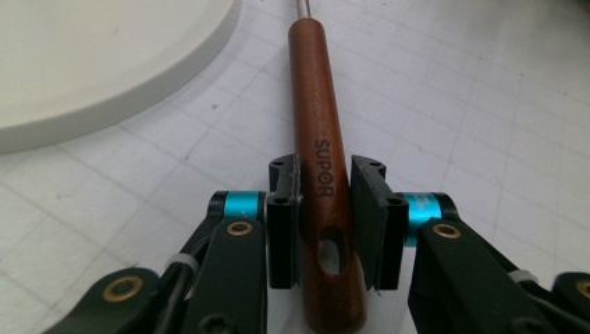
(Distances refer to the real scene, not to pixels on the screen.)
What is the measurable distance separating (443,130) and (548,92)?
76 millimetres

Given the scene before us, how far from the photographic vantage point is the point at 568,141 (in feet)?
0.481

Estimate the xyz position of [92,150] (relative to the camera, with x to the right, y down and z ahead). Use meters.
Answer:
(-0.078, -0.006, 0.115)

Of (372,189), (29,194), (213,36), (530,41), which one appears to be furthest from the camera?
(530,41)

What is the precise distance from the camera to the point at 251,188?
115 mm

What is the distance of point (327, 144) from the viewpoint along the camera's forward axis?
9.9 centimetres

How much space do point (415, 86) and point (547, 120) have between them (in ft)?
0.228

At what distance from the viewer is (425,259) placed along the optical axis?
6.5 centimetres

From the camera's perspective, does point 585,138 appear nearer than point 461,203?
No

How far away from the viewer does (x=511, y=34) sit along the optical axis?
0.185 m

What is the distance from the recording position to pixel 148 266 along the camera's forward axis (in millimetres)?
98

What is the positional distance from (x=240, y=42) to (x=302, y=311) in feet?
0.418

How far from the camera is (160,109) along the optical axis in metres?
0.127

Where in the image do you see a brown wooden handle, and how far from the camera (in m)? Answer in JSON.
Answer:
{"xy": [316, 105], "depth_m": 0.105}

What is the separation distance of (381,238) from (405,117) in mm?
87

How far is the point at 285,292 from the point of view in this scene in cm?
8.8

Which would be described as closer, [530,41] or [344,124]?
[344,124]

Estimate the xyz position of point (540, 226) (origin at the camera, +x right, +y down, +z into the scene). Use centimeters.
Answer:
(10.0, 2.4, 12.2)
